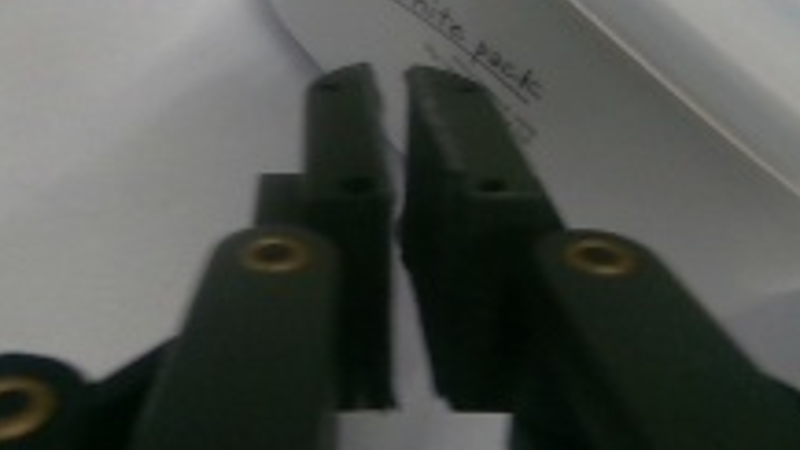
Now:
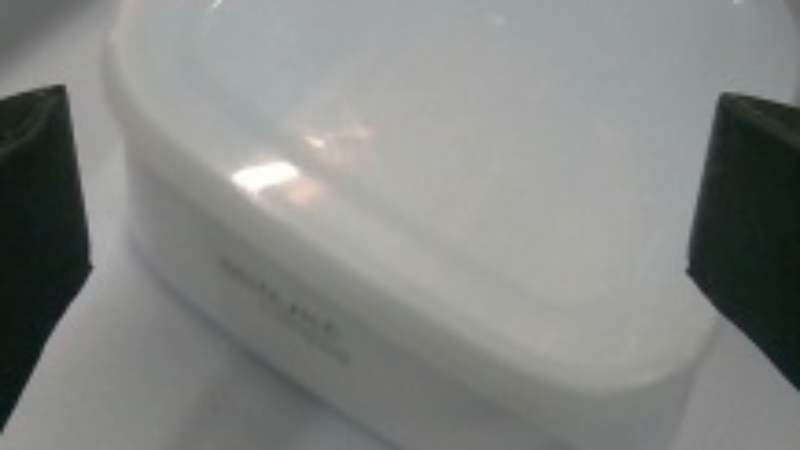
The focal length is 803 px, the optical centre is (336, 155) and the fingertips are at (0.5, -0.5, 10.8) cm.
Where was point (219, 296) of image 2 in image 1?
[366, 35]
